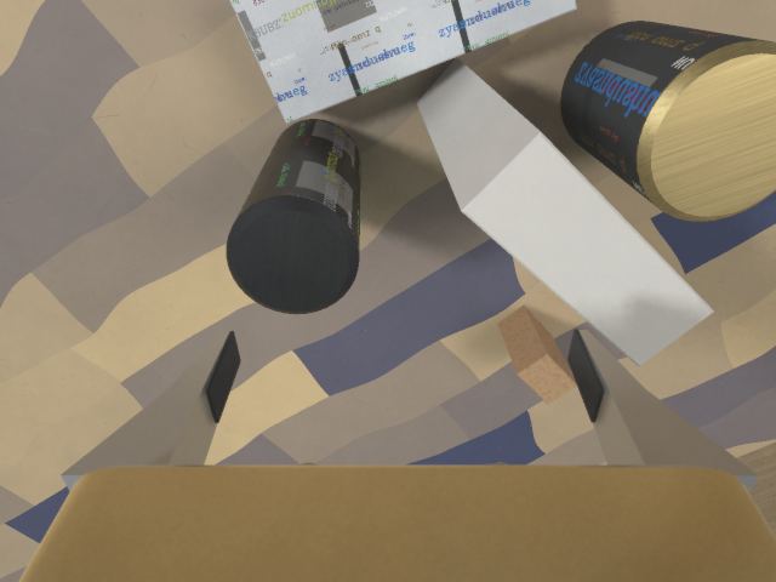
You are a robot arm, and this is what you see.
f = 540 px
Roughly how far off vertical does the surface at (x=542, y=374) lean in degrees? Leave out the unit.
90
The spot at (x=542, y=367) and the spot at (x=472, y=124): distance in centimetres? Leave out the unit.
18.4
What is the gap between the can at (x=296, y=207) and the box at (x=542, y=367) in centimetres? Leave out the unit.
14.7
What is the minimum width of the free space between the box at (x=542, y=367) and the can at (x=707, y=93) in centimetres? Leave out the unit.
11.4
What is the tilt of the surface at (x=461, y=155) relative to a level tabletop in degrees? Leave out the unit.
90
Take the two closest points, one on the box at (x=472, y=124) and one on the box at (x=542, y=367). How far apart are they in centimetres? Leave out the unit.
7.6
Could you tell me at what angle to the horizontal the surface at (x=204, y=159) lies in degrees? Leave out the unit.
0
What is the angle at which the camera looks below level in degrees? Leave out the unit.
59
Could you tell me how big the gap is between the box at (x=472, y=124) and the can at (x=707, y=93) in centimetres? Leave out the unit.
1.4
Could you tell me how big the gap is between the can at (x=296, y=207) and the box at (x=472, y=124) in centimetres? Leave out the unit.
4.2
